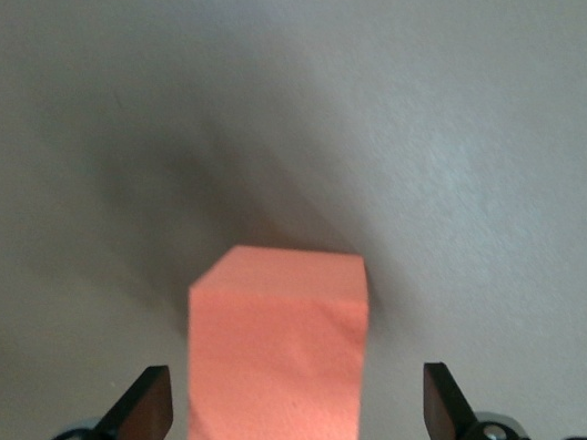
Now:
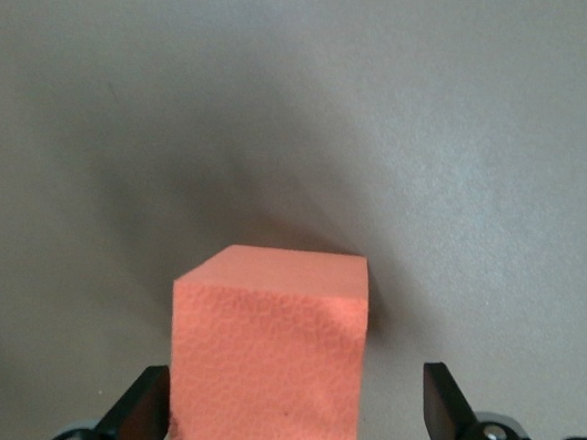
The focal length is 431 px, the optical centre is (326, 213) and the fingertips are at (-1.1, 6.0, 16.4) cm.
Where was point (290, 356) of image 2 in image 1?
[299, 354]
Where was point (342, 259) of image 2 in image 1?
[341, 260]
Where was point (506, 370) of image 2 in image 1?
[491, 357]
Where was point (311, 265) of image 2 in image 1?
[311, 265]
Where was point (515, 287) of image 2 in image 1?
[500, 282]
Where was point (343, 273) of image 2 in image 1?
[343, 275]
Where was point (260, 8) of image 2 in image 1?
[259, 18]
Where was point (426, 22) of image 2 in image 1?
[419, 34]
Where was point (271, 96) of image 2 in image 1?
[271, 105]
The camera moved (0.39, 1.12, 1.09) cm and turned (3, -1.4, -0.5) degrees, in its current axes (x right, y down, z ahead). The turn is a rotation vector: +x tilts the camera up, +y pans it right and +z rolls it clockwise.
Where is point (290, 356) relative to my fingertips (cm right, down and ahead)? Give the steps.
Match in image 1: (299, 354)
Lens distortion: small
Corrected for the turn = (299, 354) rotated by (-3, 1.4, 0.5) degrees = (308, 379)
Disparity in y = 379 - 356 = 23 px
Pixels from centre = 379 - 213 = 166 px
Depth = (focal length * move down - pixels from centre * move ahead) / disparity = (431 * 1.12 - 166 * 1.09) / 23 = (482.72 - 180.94) / 23 = 301.78 / 23 = 13.1 cm
Right of the camera = (x - centre x) * depth / focal length = (290 - 326) * 13.1 / 431 = -1.1 cm
Down from the camera = (y - centre y) * depth / focal length = (356 - 213) * 13.1 / 431 = 4.3 cm
Offset = (right, down, depth) - fingertips = (-1.1, 4.3, 13.1) - (-1.1, 6.0, 16.4) = (0.0, -1.7, -3.3) cm
Between the fingers? no
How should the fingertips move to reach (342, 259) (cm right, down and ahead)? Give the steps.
Match in image 1: (341, 260)
Lens distortion: small
Corrected for the turn = (341, 260) rotated by (-3, 1.4, 0.5) degrees = (351, 283)
Disparity in y = 283 - 259 = 24 px
Pixels from centre = 283 - 213 = 70 px
Depth = (focal length * move down - pixels from centre * move ahead) / disparity = (431 * 1.12 - 70 * 1.09) / 24 = (482.72 - 76.3) / 24 = 406.42 / 24 = 16.9 cm
Right of the camera = (x - centre x) * depth / focal length = (342 - 326) * 16.9 / 431 = 0.6 cm
Down from the camera = (y - centre y) * depth / focal length = (259 - 213) * 16.9 / 431 = 1.8 cm
Offset = (right, down, depth) - fingertips = (0.6, 1.8, 16.9) - (-1.1, 6.0, 16.4) = (1.7, -4.2, 0.5) cm
Between the fingers? no
